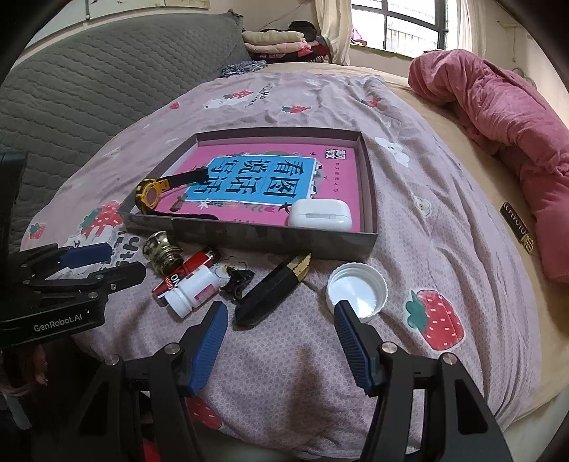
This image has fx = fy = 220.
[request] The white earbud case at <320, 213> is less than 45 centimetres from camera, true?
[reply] Yes.
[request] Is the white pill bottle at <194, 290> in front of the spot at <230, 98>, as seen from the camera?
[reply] Yes.
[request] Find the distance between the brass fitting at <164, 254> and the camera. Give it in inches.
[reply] Maybe 7.5 inches.
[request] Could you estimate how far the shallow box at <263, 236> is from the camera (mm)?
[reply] Around 190 millimetres.
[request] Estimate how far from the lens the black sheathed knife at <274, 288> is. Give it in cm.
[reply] 17.1 centimetres from the camera.
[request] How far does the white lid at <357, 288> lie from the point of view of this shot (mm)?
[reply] Roughly 177 millimetres from the viewpoint.
